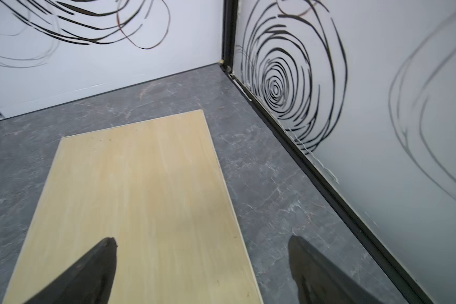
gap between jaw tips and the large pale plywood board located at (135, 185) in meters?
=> Roughly 0.231m.
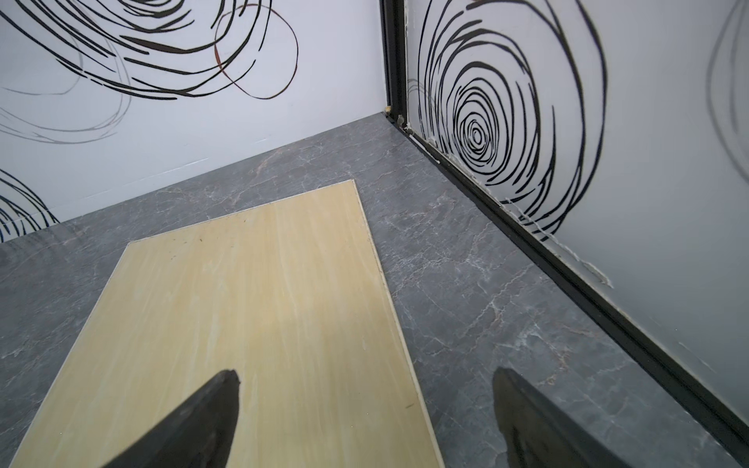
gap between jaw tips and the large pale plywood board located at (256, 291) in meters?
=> Roughly 0.196m.
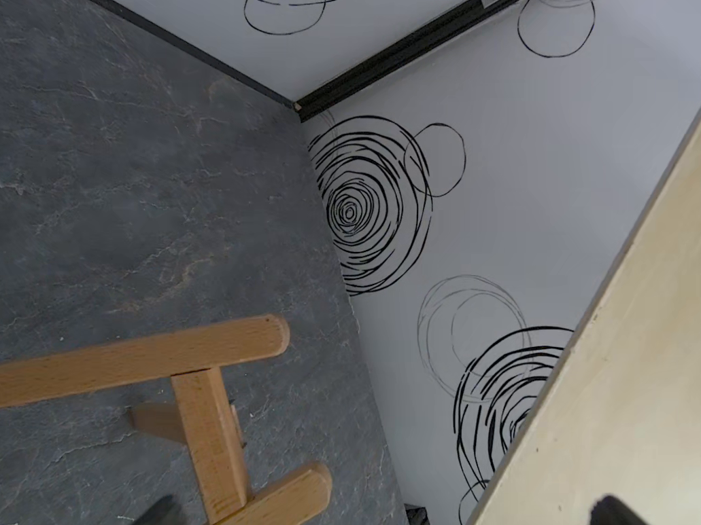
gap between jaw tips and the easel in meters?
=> Roughly 0.129m.
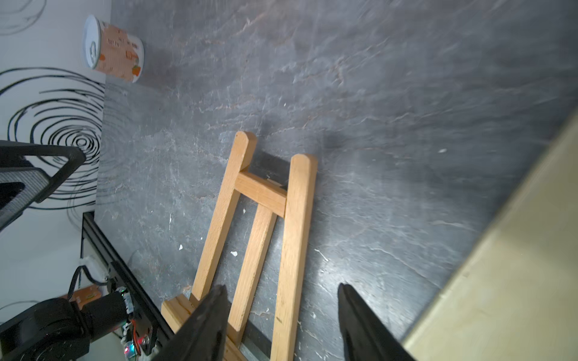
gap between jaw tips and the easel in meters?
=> Roughly 0.082m.
